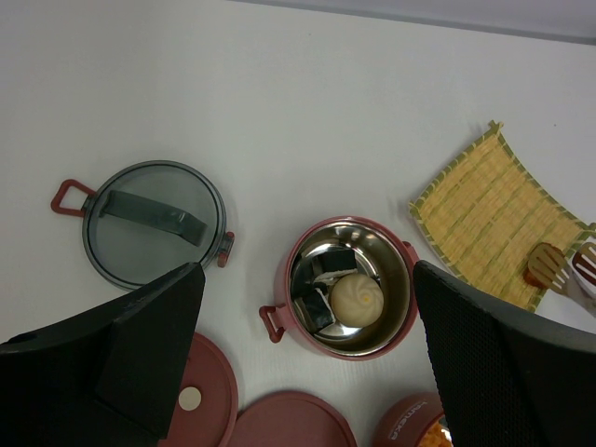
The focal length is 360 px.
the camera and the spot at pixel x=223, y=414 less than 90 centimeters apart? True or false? True
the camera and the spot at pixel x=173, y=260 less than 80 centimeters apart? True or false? True
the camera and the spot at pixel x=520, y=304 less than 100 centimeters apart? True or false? True
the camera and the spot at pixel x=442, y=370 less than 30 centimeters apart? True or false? True
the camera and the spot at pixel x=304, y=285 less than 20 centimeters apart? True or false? False
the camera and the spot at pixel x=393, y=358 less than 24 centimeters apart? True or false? False
